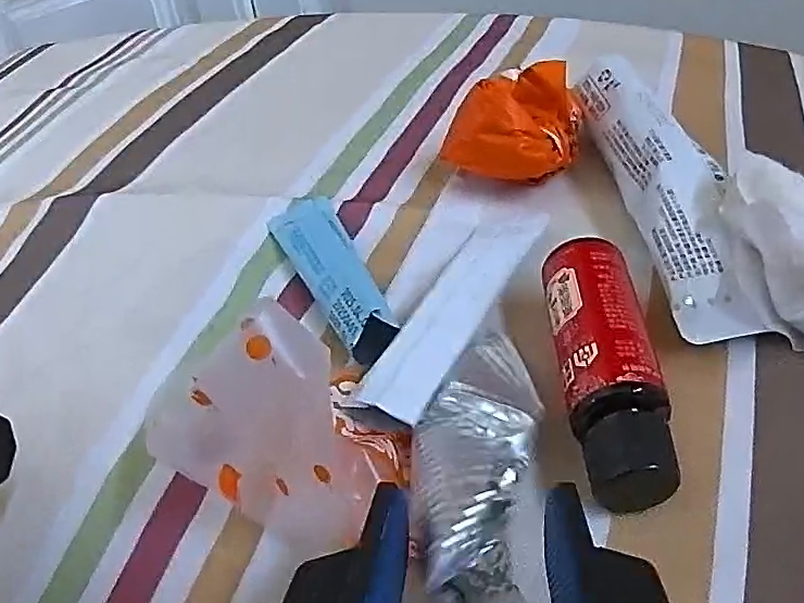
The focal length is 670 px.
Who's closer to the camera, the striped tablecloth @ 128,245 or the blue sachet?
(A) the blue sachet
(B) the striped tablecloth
A
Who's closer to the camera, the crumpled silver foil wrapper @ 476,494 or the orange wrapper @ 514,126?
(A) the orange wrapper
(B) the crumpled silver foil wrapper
B
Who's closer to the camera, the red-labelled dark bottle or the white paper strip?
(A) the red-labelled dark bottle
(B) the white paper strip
A
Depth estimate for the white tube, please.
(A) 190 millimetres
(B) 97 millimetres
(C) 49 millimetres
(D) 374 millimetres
A
